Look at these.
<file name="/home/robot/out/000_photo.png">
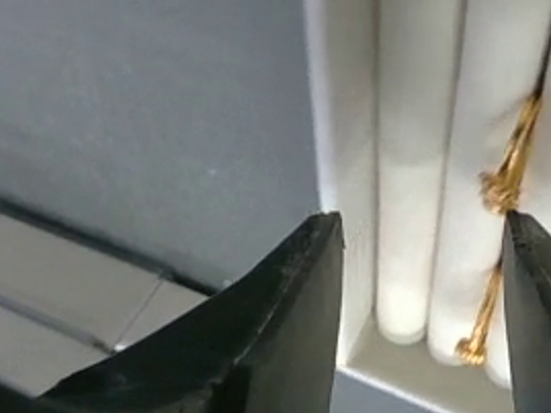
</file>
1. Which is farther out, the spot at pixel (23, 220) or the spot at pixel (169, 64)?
The spot at pixel (23, 220).
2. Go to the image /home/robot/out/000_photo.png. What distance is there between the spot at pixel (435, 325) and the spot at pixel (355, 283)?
27 mm.
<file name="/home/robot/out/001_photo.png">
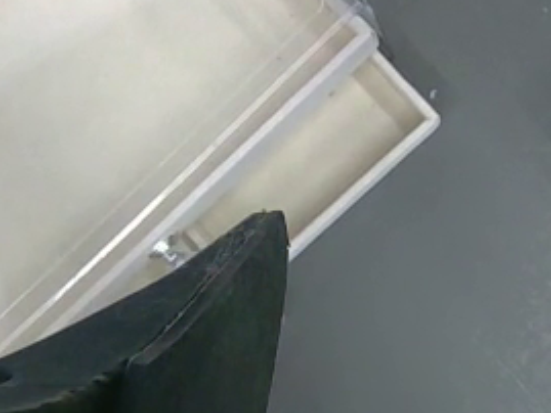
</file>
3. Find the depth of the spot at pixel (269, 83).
313 mm.
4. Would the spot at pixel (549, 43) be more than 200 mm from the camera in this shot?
Yes.
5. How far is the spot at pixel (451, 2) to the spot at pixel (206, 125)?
123 mm.
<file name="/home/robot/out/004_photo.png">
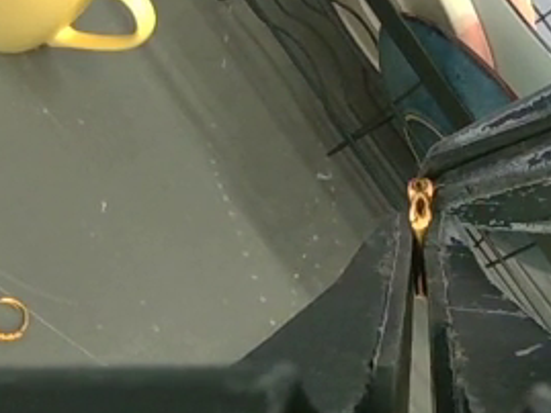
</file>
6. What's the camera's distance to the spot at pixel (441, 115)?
466 mm.
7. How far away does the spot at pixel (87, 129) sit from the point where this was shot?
501 mm.
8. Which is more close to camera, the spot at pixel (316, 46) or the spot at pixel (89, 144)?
The spot at pixel (89, 144).
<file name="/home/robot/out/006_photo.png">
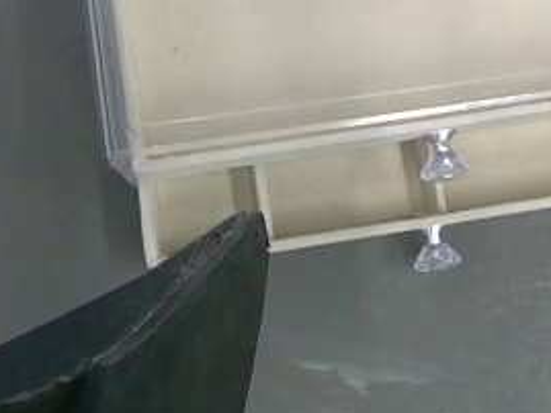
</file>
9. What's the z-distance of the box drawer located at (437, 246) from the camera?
331 mm.
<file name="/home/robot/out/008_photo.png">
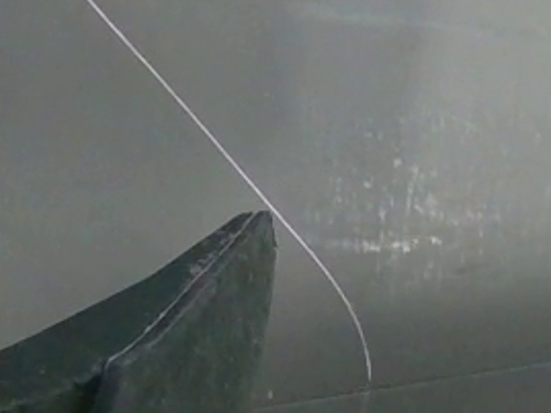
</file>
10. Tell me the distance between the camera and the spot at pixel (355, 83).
198 mm.
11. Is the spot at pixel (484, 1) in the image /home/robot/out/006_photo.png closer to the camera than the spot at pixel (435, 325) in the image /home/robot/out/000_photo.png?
No.
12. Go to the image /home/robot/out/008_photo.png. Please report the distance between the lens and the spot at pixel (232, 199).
196 mm.
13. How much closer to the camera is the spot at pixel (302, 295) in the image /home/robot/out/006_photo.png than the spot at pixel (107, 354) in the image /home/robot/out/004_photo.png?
108 mm.
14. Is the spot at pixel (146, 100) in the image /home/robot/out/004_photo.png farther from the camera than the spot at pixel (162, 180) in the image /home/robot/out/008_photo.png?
Yes.
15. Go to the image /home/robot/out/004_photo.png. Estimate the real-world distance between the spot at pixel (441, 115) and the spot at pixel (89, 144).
210 mm.
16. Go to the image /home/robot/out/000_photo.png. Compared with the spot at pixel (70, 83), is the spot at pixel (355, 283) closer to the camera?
Yes.
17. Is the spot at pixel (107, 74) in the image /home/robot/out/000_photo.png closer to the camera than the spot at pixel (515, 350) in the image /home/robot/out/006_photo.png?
Yes.
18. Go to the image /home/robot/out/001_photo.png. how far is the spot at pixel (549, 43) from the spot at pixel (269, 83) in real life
127 mm.
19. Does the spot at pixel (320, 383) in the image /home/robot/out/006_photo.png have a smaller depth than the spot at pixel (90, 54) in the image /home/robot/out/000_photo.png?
No.
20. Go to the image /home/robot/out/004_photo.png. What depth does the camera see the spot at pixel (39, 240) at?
462 mm.
